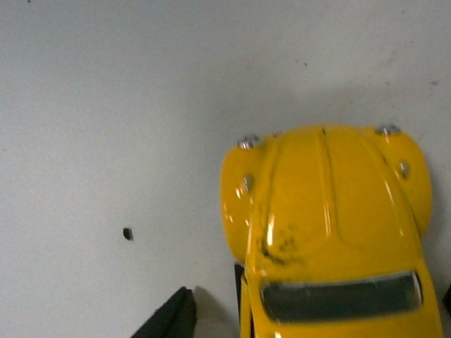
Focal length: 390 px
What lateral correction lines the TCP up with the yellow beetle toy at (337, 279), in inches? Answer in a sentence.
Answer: The lateral offset of the yellow beetle toy at (337, 279) from the gripper fingertips is 0.2 inches right.
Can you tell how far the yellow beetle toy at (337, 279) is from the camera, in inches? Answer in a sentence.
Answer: Along the camera's viewing axis, the yellow beetle toy at (337, 279) is 3.1 inches out.
